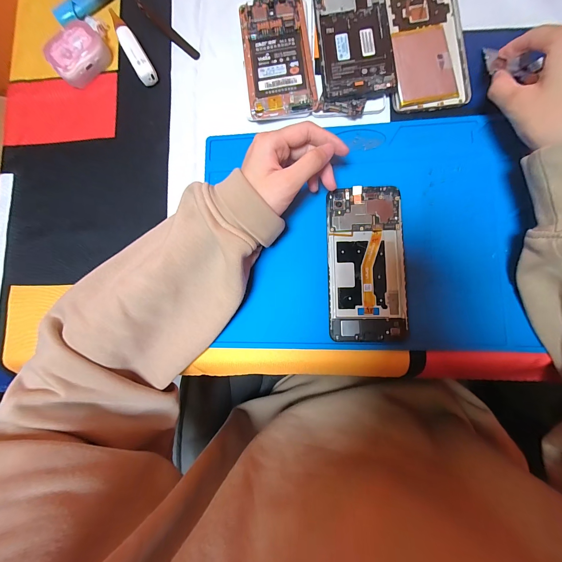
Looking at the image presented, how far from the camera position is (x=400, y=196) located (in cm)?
26.4

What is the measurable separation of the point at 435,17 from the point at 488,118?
12.8 cm

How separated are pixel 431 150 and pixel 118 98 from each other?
35.8cm

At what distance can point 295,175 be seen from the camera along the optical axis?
0.216m

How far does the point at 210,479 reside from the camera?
0.869ft

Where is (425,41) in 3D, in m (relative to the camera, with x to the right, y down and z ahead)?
(0.150, -0.247, 0.280)

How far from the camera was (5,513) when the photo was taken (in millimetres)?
164

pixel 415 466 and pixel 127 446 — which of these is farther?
pixel 415 466

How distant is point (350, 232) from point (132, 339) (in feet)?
0.745

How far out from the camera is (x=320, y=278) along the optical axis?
0.266m

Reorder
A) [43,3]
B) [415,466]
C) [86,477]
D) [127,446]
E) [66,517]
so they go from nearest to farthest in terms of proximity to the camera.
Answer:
[66,517] → [86,477] → [127,446] → [415,466] → [43,3]

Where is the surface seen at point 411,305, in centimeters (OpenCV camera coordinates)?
(12.2, 2.3, 25.3)

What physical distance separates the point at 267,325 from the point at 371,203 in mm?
159

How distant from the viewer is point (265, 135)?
8.61 inches

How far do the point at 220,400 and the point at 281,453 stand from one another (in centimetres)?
20.1

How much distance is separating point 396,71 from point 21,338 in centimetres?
51.2

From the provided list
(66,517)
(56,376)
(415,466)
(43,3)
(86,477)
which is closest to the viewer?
(66,517)

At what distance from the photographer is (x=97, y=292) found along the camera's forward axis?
0.250 metres

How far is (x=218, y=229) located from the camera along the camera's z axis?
0.215 meters

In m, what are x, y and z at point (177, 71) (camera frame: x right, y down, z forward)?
(-0.121, -0.244, 0.315)

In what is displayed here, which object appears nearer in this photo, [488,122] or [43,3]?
[488,122]

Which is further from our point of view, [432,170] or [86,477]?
[432,170]

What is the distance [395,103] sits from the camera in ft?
0.908
